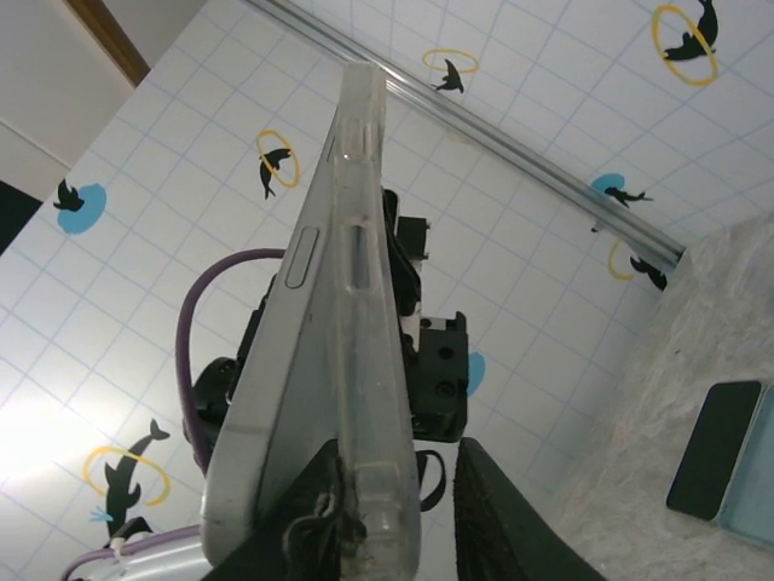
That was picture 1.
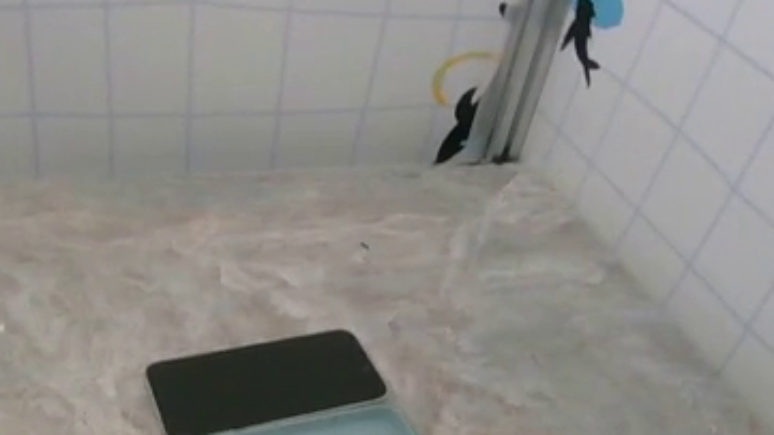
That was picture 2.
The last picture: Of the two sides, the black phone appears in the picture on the left.
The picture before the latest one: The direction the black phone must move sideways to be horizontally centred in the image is left.
